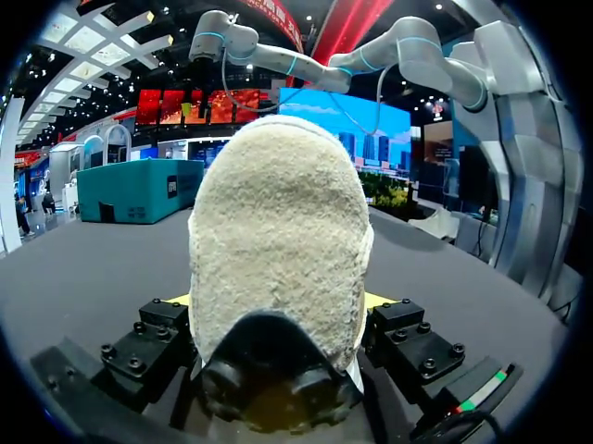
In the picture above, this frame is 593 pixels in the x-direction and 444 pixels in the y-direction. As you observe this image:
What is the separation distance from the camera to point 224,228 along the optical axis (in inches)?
2.30

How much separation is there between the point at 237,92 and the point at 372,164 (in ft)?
13.792

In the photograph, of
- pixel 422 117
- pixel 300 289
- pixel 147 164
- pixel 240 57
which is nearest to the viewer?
pixel 300 289

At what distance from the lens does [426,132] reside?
3.812 meters

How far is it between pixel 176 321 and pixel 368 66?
71.3 cm

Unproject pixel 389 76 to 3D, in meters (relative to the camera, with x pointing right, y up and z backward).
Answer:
(2.369, 3.479, -3.269)

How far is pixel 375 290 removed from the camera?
174mm

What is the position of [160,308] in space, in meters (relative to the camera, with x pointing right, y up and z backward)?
(-0.057, -0.038, -0.066)

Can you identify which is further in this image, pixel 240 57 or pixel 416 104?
pixel 416 104

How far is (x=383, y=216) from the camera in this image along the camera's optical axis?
50.6 cm

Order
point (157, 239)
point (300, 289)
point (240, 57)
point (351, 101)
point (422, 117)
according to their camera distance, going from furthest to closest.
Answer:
1. point (422, 117)
2. point (351, 101)
3. point (240, 57)
4. point (157, 239)
5. point (300, 289)

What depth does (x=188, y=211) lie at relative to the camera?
0.472m

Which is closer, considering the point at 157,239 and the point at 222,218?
the point at 222,218

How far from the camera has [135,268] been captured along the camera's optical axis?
0.178m

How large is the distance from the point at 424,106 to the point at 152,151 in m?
7.519

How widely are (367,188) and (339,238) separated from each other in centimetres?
255.5

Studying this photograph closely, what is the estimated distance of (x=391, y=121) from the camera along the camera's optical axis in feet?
7.009

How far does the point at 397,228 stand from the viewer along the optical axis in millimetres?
400

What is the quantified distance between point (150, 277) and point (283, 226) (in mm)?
196

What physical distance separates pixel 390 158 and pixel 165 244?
270.7 cm

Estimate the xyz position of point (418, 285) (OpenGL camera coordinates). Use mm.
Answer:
(142, -71, -176)

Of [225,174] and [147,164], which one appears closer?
[225,174]

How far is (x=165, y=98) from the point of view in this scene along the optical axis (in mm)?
3852
